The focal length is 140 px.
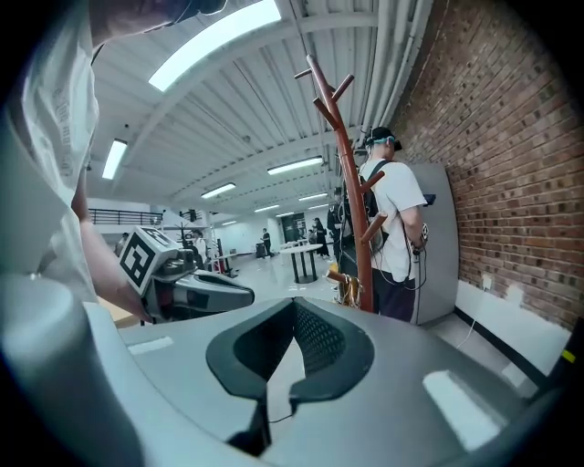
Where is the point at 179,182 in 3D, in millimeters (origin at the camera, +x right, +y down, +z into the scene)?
(-3115, -1264, 3028)

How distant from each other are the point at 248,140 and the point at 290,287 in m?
3.063

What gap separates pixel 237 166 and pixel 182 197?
2.247 m

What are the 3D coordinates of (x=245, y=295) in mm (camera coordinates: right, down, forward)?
(-64, 87, 166)

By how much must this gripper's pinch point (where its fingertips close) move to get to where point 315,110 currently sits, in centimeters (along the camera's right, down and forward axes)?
(35.2, -193.1, 167.0)

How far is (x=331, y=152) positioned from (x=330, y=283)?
3.047 m

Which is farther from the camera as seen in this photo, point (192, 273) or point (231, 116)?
point (231, 116)

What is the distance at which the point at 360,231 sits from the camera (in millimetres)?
286

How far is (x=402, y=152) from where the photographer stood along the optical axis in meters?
1.543

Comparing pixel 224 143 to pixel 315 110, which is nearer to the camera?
pixel 315 110

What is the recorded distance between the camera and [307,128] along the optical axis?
218.3 cm

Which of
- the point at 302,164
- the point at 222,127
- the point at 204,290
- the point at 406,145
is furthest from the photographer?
the point at 302,164

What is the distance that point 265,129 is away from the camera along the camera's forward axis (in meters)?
2.050

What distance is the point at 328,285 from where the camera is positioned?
101.08 inches

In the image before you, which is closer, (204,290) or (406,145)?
(204,290)

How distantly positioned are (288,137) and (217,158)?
1.569m

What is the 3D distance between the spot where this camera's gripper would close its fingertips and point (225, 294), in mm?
93

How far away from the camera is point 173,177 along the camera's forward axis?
2698 mm

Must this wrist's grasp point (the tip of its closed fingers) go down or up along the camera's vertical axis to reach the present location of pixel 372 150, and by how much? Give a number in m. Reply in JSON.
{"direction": "up", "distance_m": 0.550}

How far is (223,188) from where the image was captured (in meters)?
3.223

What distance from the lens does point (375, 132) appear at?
0.684 meters

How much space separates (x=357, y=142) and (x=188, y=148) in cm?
320.5

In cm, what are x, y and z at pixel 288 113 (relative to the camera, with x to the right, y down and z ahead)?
(-7.3, -180.9, 178.4)

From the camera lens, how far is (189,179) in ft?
9.967

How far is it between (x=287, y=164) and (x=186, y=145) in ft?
6.609

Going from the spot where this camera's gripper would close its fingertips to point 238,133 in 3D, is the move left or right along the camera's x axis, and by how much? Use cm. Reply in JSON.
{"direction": "left", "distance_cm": 94.6}

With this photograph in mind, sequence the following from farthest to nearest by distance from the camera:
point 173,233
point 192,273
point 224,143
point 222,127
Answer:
point 173,233, point 224,143, point 222,127, point 192,273
